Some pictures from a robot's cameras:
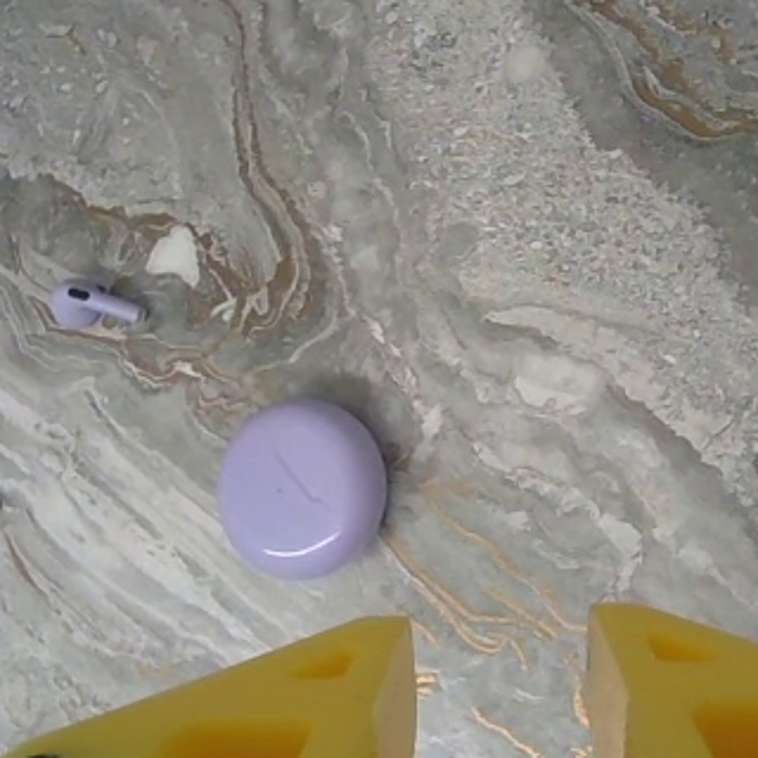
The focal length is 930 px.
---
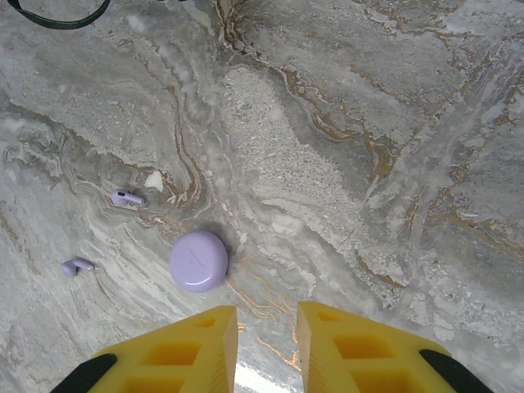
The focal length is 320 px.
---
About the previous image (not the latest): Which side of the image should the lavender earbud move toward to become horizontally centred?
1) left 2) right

2)

